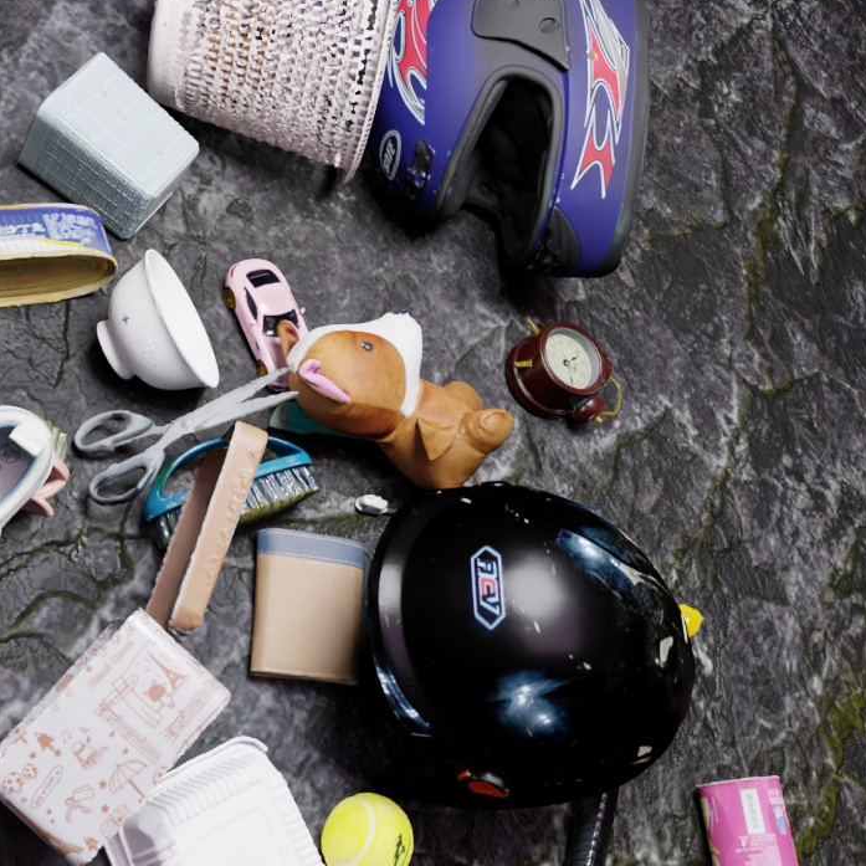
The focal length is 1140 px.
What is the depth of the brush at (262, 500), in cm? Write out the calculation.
Edges: (143, 508), (311, 458)
Physical size across the line of sight ~ 13.6 cm
Size in pixels = sqrt((311 - 143)**2 + (508 - 458)**2) = 175 px
Distance from the camera = focal length * physical size / size in pixels = 1140 * 13.6 / 175 = 88.6 cm
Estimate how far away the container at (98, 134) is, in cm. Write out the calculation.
Edges: (48, 95), (166, 200)
Physical size across the line of sight ~ 13.1 cm
Size in pixels = sqrt((166 - 48)**2 + (200 - 95)**2) = 158 px
Distance from the camera = focal length * physical size / size in pixels = 1140 * 13.1 / 158 = 94.5 cm
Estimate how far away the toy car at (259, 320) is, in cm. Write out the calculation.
Edges: (236, 262), (284, 366)
Physical size across the line of sight ~ 9.8 cm
Size in pixels = sqrt((284 - 236)**2 + (366 - 262)**2) = 115 px
Distance from the camera = focal length * physical size / size in pixels = 1140 * 9.8 / 115 = 97.1 cm
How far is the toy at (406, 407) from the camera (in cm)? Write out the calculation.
Edges: (284, 321), (453, 488)
Physical size across the line of sight ~ 19.4 cm
Size in pixels = sqrt((453 - 284)**2 + (488 - 321)**2) = 238 px
Distance from the camera = focal length * physical size / size in pixels = 1140 * 19.4 / 238 = 92.9 cm
